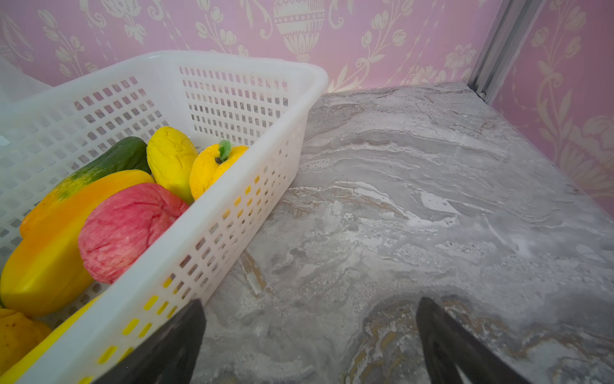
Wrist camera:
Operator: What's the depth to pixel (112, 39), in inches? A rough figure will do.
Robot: 14
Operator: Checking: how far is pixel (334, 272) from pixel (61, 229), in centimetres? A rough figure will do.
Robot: 20
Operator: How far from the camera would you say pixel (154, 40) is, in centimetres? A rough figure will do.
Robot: 37
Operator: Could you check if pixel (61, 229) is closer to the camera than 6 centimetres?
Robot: no
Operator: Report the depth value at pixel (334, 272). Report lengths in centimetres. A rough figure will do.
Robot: 18
